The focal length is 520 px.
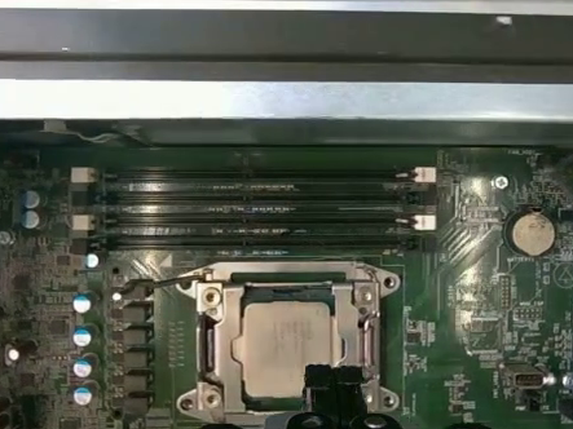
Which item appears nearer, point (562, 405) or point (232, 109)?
point (232, 109)

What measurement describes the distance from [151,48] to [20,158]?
181 mm

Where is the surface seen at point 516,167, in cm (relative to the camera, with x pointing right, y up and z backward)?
(10.9, 2.2, -23.9)

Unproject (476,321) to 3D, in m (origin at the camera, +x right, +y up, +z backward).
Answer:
(0.090, -0.050, -0.242)

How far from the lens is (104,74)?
0.087 m

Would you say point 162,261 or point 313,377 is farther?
point 162,261

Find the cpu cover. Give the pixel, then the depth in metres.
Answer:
[215,331], 0.234 metres

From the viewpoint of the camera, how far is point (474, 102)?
88 mm

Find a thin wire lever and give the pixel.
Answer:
(157, 284)

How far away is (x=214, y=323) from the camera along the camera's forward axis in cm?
23.8

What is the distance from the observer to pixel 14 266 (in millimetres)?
240

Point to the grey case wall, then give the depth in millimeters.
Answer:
(280, 31), 86 millimeters

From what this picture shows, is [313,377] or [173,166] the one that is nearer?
[313,377]

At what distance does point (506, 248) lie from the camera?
0.789ft

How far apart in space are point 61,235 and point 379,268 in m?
0.148

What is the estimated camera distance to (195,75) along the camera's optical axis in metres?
0.087

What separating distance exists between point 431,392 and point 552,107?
18.7 centimetres

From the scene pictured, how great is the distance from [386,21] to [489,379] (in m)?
0.209

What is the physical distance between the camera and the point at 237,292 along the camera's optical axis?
0.764ft

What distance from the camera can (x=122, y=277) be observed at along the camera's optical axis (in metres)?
0.240
